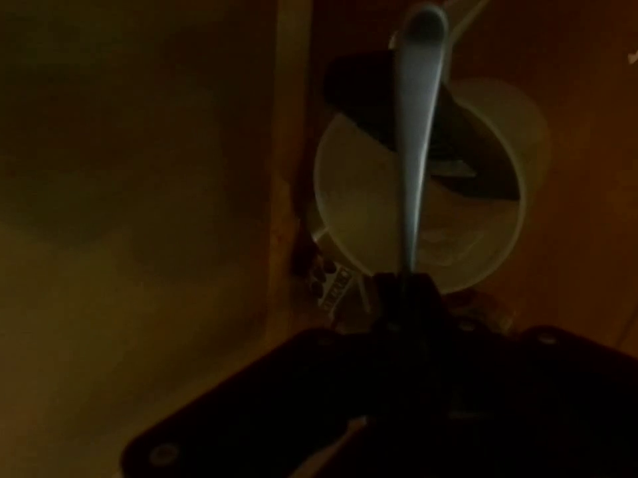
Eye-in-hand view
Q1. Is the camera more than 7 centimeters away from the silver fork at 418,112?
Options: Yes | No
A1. Yes

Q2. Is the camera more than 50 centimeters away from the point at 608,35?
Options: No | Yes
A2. No

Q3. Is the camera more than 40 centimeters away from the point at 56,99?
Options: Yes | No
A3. No

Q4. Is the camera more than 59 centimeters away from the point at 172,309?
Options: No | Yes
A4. No

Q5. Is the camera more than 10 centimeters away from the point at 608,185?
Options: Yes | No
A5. Yes

